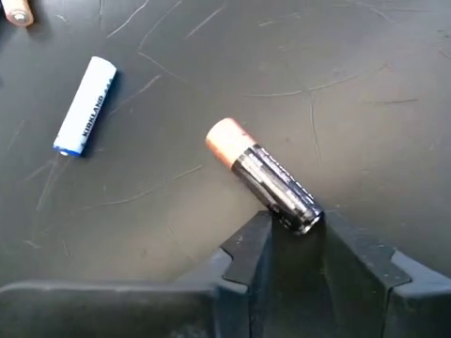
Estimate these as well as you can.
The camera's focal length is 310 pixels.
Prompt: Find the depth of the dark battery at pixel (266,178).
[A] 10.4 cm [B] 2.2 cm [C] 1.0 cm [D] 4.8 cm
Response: [A]

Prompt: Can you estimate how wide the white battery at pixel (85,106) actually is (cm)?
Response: 1.1 cm.

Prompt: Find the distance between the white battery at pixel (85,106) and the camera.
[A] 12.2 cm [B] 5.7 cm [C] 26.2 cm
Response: [A]

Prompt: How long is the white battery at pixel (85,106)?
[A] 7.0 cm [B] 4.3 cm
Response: [B]

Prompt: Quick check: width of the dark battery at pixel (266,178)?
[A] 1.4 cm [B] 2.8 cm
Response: [A]

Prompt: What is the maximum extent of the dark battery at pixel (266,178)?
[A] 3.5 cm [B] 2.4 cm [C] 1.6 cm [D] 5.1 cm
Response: [D]

